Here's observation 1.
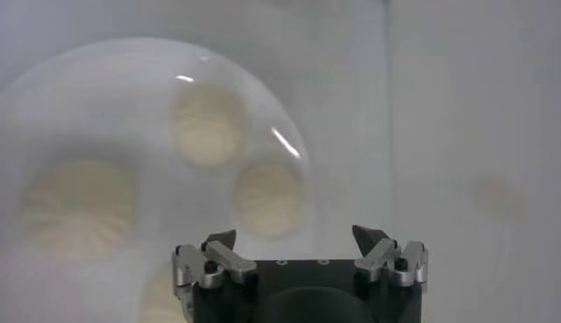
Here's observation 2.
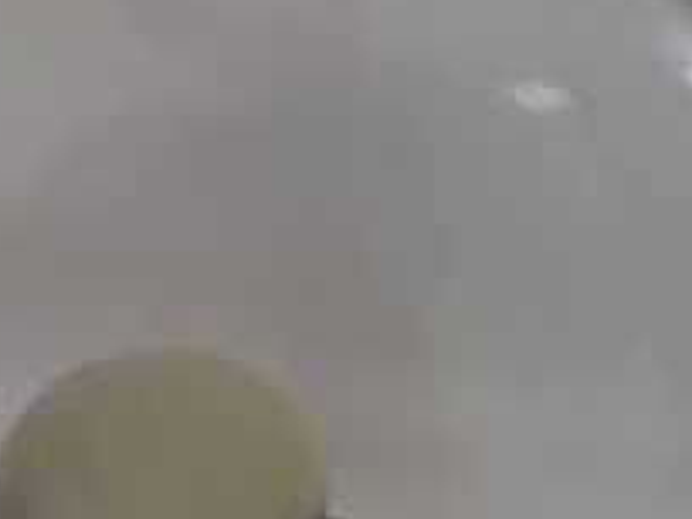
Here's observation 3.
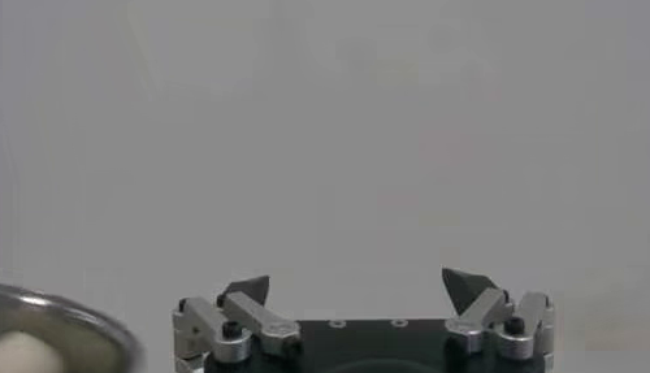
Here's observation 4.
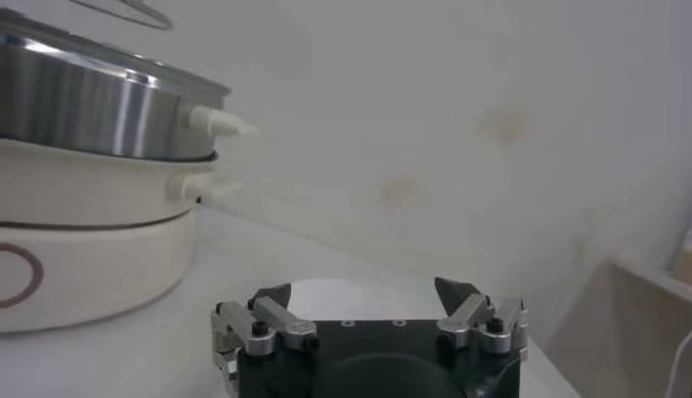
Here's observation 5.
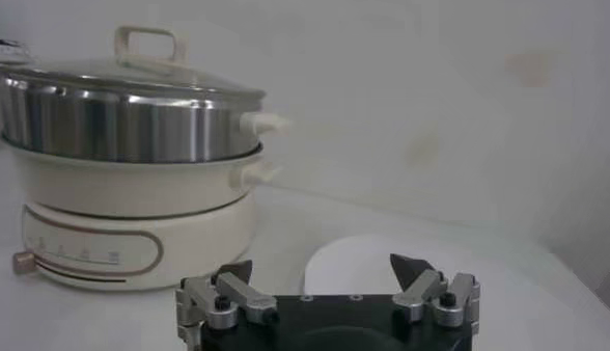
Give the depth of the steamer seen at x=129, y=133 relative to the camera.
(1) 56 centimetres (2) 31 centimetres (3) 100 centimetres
(2)
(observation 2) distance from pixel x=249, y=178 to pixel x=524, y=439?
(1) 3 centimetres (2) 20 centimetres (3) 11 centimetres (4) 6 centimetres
(3)
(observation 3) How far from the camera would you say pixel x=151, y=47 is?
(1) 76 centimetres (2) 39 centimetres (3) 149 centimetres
(2)
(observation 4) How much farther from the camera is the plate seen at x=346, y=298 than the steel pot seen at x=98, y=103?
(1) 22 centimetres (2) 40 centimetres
(1)
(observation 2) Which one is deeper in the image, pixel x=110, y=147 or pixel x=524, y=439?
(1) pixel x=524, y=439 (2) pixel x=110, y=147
(1)
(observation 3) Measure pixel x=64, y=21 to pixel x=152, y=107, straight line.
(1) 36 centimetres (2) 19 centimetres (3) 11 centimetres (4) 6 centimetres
(3)
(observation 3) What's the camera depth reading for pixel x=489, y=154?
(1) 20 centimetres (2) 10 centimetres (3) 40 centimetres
(3)
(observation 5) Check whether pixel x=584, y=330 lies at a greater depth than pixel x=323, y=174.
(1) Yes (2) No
(2)
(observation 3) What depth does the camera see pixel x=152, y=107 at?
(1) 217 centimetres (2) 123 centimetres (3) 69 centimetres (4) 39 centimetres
(4)
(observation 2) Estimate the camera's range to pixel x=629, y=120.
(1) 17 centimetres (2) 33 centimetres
(2)
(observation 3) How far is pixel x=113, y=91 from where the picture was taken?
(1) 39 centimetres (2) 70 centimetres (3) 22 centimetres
(1)
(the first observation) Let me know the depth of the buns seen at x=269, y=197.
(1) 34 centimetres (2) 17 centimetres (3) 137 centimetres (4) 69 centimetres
(1)
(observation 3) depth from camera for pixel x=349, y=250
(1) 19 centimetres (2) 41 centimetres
(2)
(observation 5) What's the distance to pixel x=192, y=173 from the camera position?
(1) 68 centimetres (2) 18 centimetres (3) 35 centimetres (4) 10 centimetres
(3)
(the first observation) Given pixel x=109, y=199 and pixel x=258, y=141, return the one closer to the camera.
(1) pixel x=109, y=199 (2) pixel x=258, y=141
(1)
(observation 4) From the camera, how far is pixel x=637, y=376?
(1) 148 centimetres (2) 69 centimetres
(2)
